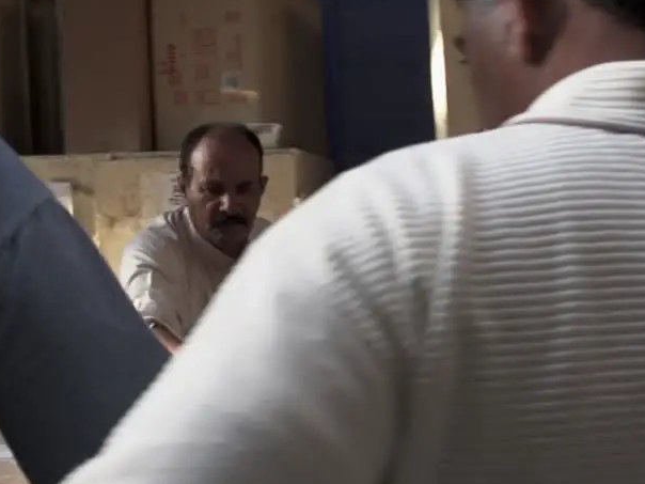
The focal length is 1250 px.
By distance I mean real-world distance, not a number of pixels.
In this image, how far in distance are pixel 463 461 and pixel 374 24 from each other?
3484 mm

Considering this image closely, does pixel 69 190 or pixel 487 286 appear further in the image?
pixel 69 190

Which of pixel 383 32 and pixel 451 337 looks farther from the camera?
pixel 383 32

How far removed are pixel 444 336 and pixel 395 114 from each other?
11.2 ft

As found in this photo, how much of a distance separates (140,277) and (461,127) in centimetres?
89

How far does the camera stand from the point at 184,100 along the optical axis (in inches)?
139

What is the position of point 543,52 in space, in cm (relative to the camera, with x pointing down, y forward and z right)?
(-11, 71, 12)

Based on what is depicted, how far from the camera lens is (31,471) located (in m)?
0.85

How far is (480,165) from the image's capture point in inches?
24.2

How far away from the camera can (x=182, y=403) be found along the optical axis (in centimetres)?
53

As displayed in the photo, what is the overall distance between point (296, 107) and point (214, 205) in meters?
0.71

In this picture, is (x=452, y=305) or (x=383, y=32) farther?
(x=383, y=32)

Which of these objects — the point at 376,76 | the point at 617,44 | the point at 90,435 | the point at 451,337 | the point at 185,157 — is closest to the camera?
the point at 451,337

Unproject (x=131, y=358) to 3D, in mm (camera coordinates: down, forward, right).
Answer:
(79, 844, -130)

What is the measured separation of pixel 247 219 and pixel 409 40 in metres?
1.07

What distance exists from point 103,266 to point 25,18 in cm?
324

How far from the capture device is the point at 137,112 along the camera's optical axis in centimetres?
348

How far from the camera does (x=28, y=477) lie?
863 mm

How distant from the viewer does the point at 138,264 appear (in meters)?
2.99

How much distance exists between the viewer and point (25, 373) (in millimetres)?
833

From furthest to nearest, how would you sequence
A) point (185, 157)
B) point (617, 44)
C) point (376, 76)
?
point (376, 76) > point (185, 157) > point (617, 44)

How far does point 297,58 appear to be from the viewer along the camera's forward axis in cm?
371

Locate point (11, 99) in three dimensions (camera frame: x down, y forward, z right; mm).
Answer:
(-440, 3826, -962)
